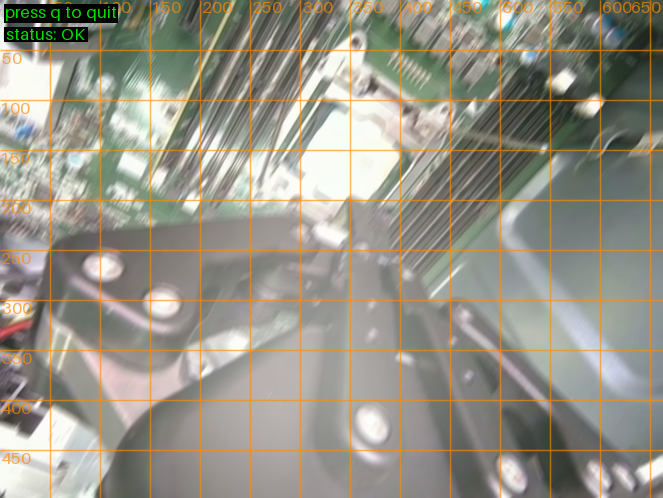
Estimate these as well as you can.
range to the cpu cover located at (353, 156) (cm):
21.0
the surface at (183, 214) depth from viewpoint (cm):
23.6
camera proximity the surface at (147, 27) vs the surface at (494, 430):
surface at (494, 430)
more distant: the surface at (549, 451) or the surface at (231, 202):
surface at (231, 202)
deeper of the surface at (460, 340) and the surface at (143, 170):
surface at (143, 170)
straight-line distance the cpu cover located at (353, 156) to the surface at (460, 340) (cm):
13.4
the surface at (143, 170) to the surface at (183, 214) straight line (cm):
3.2
